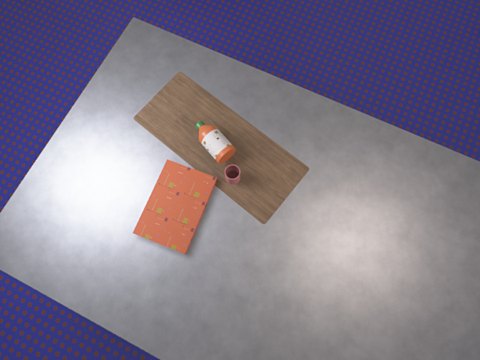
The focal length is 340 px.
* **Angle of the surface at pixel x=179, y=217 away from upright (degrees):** 90°
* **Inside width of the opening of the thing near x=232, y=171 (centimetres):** 4.2 centimetres
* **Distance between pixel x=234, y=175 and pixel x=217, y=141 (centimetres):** 12.0 centimetres
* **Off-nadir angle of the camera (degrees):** 16°
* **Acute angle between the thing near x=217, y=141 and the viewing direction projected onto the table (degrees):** 38°
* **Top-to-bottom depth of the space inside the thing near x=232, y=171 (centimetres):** 5.7 centimetres
